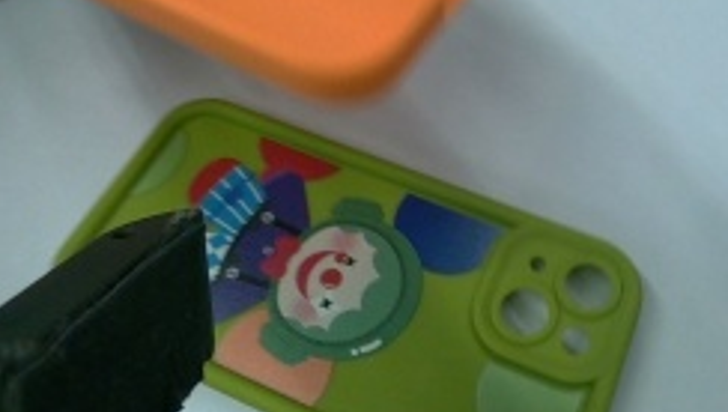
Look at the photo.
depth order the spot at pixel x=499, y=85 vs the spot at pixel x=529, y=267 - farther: The spot at pixel x=499, y=85
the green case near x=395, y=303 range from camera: 172 millimeters
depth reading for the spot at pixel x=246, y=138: 203 millimeters
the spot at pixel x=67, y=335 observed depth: 63 millimeters
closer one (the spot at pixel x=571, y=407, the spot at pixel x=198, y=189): The spot at pixel x=571, y=407
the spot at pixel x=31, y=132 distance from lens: 231 millimeters
